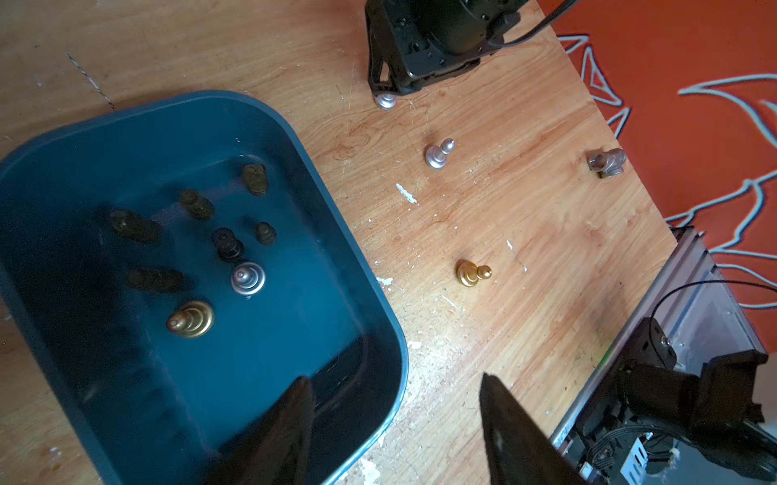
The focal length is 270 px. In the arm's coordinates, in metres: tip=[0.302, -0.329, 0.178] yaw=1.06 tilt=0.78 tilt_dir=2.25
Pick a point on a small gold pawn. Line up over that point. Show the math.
Small gold pawn: pixel (470, 273)
Where the gripper would land: (330, 339)
Gap right in the image ≈ 0.139 m
Gap up in the image ≈ 0.057 m
Image right, in the arm's axes = (cos(yaw), sin(yaw)) = (cos(1.06), sin(1.06)) = (0.489, 0.872)
Image up, in the arm's axes = (-sin(yaw), cos(yaw)) = (-0.872, 0.489)
Move = gap right * image right + gap up * image up = 0.139 * (0.489, 0.872) + 0.057 * (-0.872, 0.489) = (0.018, 0.149) m
New position = tip + move = (0.302, -0.329) + (0.018, 0.149) = (0.320, -0.180) m
Distance to move = sqrt(0.018^2 + 0.149^2) = 0.150 m
Already lined up (within 0.02 m)? 0.150 >= 0.02, so no
